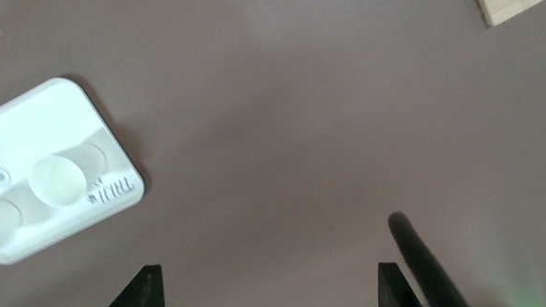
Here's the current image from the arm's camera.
The small white plastic cup at (59, 179) measures 0.069 m across.
The scene depth at the small white plastic cup at (59, 179) is 0.504 m.
